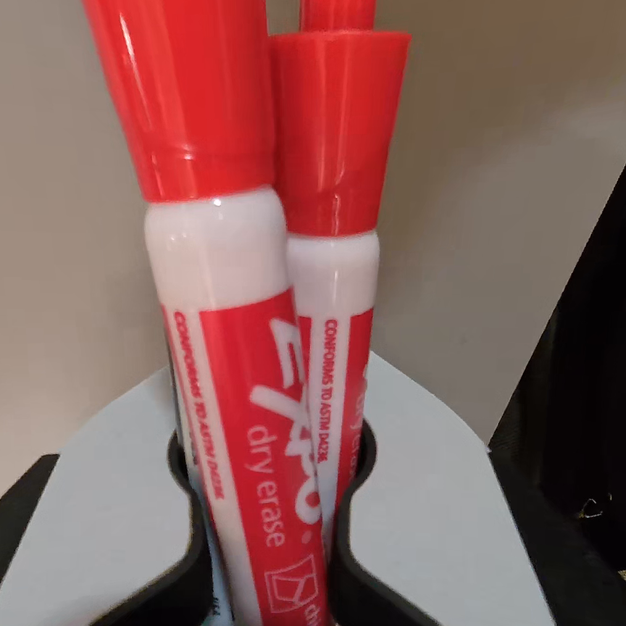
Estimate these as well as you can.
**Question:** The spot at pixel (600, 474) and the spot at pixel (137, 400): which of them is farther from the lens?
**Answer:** Looks like the spot at pixel (600, 474).

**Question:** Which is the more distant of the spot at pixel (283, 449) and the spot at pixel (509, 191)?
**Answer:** The spot at pixel (509, 191) is more distant.

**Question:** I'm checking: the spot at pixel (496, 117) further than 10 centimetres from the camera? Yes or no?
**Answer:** Yes.

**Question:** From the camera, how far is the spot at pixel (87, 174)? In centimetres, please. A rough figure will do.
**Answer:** The depth is 15 centimetres.

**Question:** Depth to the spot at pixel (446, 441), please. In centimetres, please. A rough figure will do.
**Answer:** Roughly 10 centimetres from the viewpoint.

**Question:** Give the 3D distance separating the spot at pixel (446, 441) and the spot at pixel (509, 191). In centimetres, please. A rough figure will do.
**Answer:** They're about 11 centimetres apart.

